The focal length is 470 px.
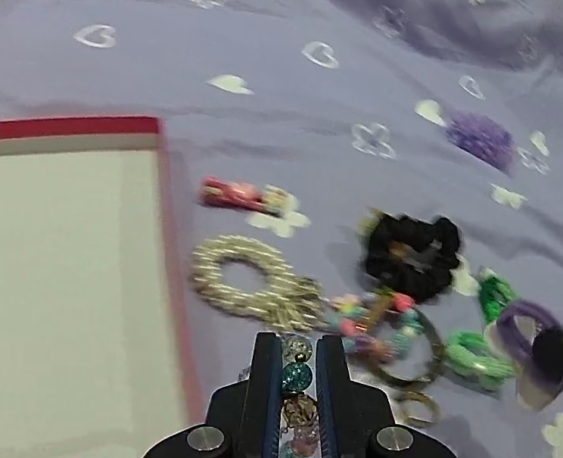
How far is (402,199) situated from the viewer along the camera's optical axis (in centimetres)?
37.7

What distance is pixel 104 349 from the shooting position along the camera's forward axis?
22.6 centimetres

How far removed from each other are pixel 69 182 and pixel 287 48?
0.952 ft

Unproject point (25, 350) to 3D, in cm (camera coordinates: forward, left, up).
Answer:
(21.4, 13.5, -6.4)

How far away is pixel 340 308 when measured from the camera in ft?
0.936

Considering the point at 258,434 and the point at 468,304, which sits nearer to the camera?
the point at 258,434

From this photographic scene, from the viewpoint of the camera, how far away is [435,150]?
446 mm

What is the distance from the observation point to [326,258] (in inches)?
12.42

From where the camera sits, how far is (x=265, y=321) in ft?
0.878

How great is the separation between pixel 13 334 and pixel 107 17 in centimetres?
33.4

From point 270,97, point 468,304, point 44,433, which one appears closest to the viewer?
point 44,433

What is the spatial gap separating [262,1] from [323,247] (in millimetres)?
335

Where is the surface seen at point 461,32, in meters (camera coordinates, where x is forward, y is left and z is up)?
(0.579, -0.251, 0.276)

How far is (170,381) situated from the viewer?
22.1 cm

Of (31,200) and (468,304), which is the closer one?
(31,200)

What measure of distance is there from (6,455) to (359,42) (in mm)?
541

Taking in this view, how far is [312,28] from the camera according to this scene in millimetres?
516

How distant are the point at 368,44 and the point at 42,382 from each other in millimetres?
507

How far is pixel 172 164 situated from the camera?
33.9 cm

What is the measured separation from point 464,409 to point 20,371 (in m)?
0.248

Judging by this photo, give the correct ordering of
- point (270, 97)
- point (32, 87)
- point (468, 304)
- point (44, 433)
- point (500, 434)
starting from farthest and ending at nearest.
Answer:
point (270, 97) > point (32, 87) > point (468, 304) > point (500, 434) > point (44, 433)

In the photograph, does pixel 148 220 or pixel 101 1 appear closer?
pixel 148 220

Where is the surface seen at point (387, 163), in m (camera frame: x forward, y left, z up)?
(0.407, -0.094, 0.058)
